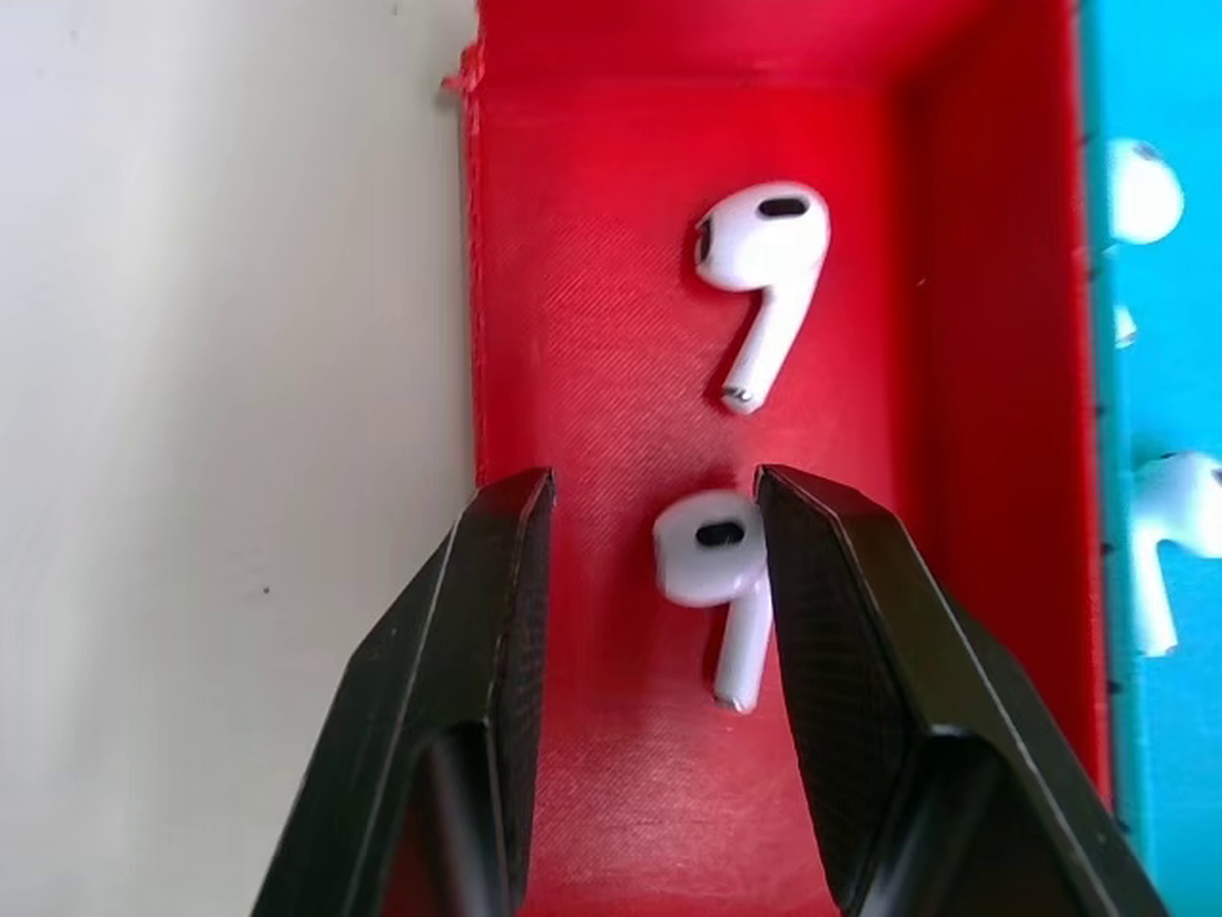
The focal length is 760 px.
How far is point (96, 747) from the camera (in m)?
0.108
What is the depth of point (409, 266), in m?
0.117
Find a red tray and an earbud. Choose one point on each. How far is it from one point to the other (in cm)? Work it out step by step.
Red tray: pixel (930, 390), depth ≈ 12.5 cm
Earbud: pixel (766, 237), depth ≈ 11.3 cm
Gap across the image ≈ 3.7 cm
Depth gap = 12.5 − 11.3 = 1.2 cm
Total distance = √(gap across the image² + depth gap²) = √(3.7² + 1.2²) = 3.9 cm
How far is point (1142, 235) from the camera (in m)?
0.116
